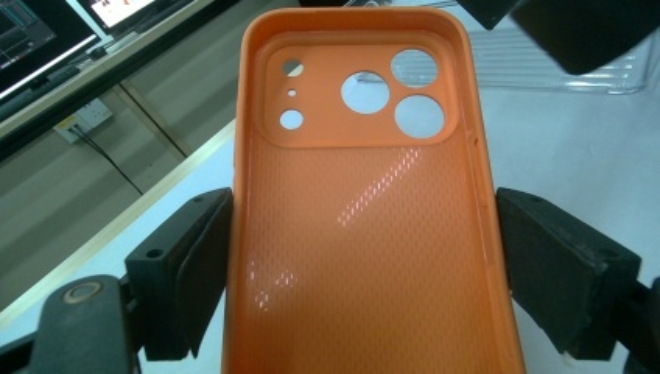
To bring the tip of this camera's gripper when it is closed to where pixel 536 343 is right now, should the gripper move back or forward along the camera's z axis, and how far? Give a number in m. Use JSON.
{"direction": "forward", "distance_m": 0.029}

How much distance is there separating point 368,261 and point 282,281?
2.3 centimetres

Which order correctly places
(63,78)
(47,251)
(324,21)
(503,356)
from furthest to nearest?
(63,78) → (47,251) → (324,21) → (503,356)

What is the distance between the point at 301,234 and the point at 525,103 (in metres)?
0.226

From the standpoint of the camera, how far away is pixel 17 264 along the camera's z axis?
116.4 centimetres

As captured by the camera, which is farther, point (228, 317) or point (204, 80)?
point (204, 80)

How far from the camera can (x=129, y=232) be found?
14.14 inches

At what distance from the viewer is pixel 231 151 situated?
1.286ft

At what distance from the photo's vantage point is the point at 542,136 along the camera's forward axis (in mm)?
217

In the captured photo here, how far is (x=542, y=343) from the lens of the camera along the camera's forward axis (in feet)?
0.463

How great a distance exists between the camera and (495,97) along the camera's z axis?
0.860 ft

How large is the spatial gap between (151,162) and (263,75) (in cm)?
146.3

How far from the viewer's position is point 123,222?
0.432m

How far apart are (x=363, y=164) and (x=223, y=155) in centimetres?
32.8

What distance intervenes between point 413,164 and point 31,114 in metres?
1.380

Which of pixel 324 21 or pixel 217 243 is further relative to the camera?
pixel 324 21

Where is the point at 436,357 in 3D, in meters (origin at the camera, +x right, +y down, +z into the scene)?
(0.026, 0.042, 0.083)

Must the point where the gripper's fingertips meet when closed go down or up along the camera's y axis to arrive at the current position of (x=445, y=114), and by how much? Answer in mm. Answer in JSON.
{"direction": "up", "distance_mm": 30}

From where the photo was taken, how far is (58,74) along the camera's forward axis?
1.397 m

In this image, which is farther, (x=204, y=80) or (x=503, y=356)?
(x=204, y=80)

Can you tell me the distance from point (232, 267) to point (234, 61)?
158.9cm

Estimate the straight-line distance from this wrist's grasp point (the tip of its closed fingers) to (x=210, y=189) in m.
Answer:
0.273

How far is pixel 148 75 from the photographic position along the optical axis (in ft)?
4.281

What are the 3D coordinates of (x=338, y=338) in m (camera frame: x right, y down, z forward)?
(0.002, 0.038, 0.084)

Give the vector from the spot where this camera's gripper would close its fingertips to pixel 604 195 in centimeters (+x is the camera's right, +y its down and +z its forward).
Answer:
(13.1, -0.3, 5.9)

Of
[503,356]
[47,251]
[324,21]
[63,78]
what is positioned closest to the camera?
[503,356]

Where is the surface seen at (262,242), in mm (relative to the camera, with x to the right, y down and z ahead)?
(-18, 15, 90)
